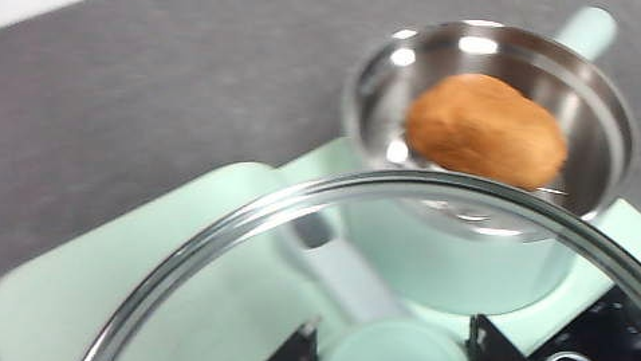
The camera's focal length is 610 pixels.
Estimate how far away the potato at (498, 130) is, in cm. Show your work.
Actual span ≈ 9.1 cm
Edge pixels: (410, 108), (567, 148)
Span in the image = √((567 - 410)² + (148 - 108)²) = 162 px
Depth = focal length · actual span / span in the image = 610 · 9.1 / 162 = 34.3 cm
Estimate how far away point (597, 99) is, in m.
0.358
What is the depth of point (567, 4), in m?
0.626
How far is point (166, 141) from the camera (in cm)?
47.2
